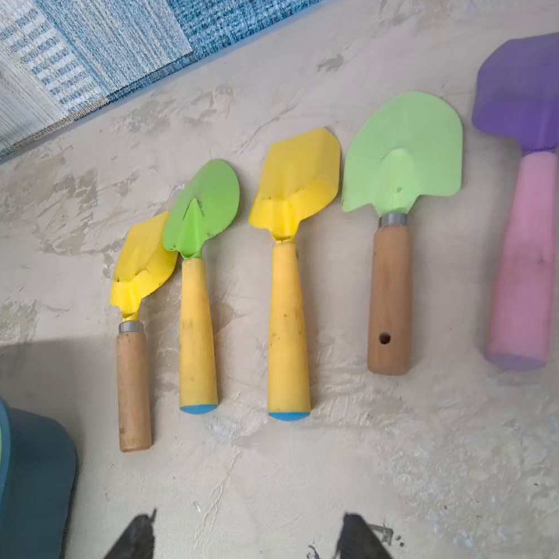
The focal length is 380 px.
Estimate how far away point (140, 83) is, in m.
0.454
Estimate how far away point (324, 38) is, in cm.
32.6
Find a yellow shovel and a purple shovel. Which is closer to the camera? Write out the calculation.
Yellow shovel: pixel (299, 177), depth ≈ 25.5 cm
Purple shovel: pixel (550, 88), depth ≈ 20.1 cm
Depths: 20.1 < 25.5
Answer: purple shovel
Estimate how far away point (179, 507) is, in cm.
24.9
